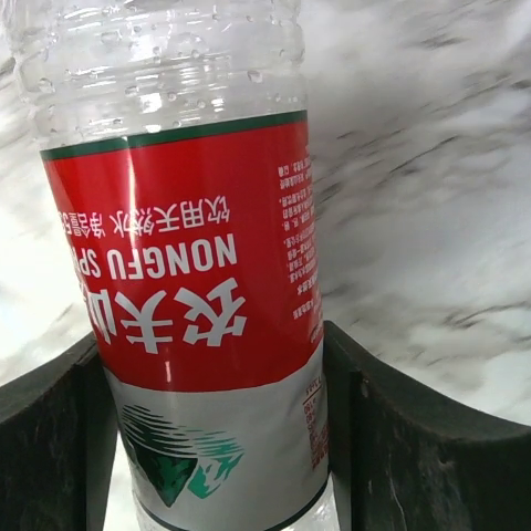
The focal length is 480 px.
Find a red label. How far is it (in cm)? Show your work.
Position in the image: (185, 201)
Endpoints: (173, 130), (210, 391)
Size in pixels = √((210 − 173)² + (391 − 130)²) = 264 px
Actual size ≈ 5.2 cm
Distance = focal length × actual size ÷ size in pixels = 480 × 5.2 ÷ 264 = 9.5 cm
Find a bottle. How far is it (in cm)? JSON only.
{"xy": [162, 82], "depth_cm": 8.3}
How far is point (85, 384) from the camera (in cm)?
9.9
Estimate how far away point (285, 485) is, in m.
0.111
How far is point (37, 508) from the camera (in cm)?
7.5
